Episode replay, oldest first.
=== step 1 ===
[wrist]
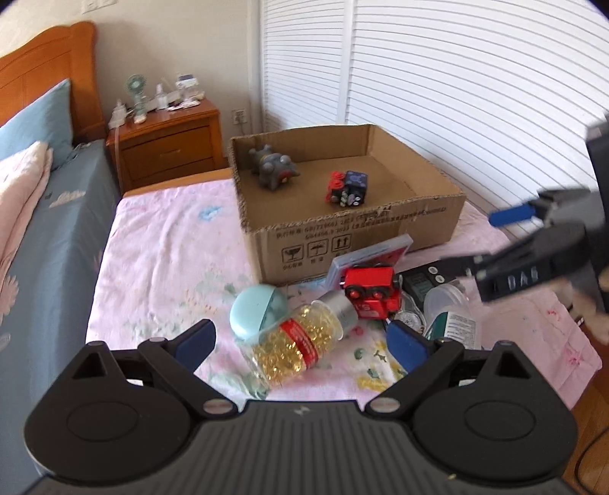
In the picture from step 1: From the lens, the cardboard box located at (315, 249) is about 26.6 cm away.
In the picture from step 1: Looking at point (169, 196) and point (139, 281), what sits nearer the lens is point (139, 281).
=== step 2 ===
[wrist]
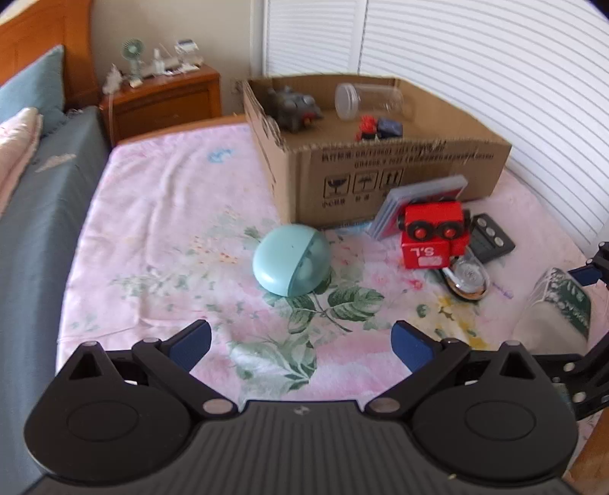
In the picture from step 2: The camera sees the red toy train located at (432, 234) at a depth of 17.8 cm.
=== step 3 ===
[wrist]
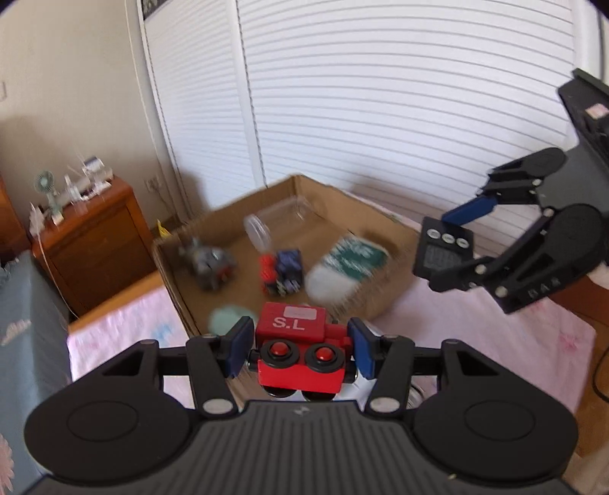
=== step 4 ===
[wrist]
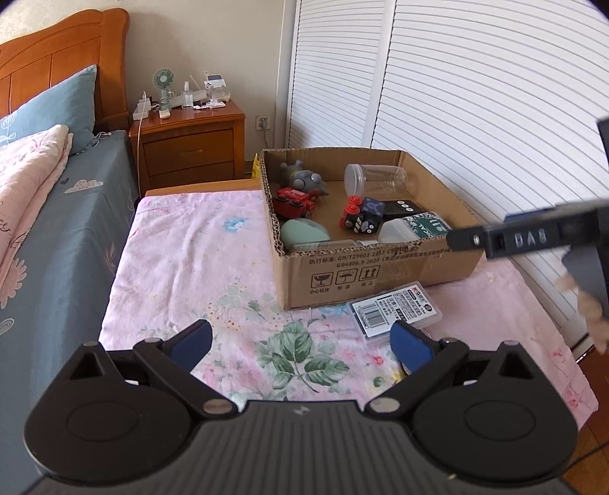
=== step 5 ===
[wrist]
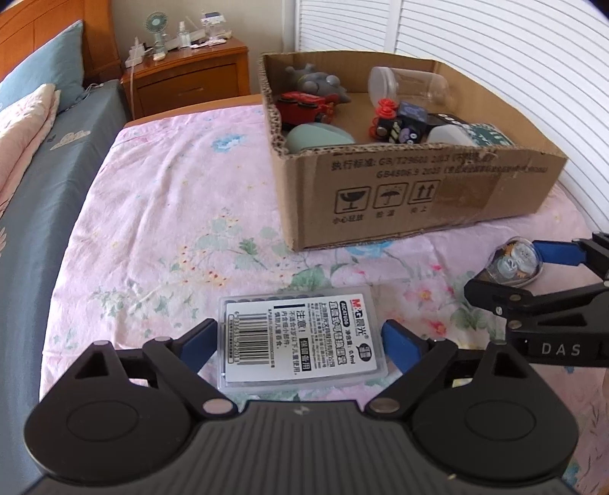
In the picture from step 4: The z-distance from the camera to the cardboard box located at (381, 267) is 26.7 cm.
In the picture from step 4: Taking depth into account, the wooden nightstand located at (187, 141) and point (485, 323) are 112.2 cm apart.
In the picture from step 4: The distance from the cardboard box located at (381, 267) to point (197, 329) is 19.3 cm.
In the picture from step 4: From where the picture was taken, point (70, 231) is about 47.6 cm away.
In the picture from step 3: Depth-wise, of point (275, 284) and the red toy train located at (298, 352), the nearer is the red toy train located at (298, 352).
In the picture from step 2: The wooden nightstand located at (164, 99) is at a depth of 84.8 cm.
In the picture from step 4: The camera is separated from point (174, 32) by 92.6 cm.
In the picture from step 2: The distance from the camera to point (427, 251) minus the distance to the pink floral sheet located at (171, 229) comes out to -4.0 cm.
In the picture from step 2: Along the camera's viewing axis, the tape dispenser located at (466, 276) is 19.4 cm out.
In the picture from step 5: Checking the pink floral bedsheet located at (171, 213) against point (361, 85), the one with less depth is the pink floral bedsheet located at (171, 213).
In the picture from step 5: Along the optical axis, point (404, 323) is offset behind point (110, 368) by 9.2 cm.
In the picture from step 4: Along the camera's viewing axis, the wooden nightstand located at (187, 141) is 100.0 cm out.
